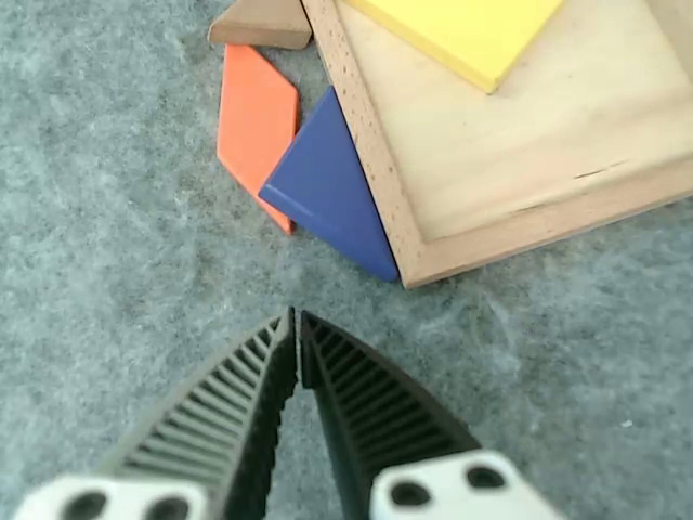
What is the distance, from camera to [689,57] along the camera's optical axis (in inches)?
5.45

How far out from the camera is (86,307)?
0.464ft

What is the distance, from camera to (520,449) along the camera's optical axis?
0.130 m

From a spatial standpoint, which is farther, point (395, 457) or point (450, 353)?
point (450, 353)

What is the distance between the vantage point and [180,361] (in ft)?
0.450

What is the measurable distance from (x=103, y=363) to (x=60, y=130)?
73 millimetres

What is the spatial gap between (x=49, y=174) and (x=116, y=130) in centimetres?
2.4

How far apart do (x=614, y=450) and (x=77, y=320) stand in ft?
0.495

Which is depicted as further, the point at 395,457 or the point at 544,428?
the point at 544,428

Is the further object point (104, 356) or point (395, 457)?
point (104, 356)

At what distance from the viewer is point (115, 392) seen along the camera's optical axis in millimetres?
137

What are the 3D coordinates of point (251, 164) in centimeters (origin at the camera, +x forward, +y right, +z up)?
(14.6, -2.5, 2.7)

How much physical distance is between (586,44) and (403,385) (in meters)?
0.114

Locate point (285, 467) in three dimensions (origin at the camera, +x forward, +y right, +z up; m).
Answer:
(0.131, -0.013, -0.056)

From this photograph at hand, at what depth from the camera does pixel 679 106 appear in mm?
139

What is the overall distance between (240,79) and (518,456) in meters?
0.133

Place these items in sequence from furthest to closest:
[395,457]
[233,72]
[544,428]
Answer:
[233,72], [544,428], [395,457]

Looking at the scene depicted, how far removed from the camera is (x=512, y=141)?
0.458ft

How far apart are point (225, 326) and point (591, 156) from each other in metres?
0.113

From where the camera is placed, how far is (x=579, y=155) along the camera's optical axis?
13.8cm

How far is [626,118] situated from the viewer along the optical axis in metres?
0.139

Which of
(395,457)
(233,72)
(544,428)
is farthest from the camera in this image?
(233,72)

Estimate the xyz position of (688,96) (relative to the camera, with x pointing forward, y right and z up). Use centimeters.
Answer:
(14.0, 10.0, 4.5)
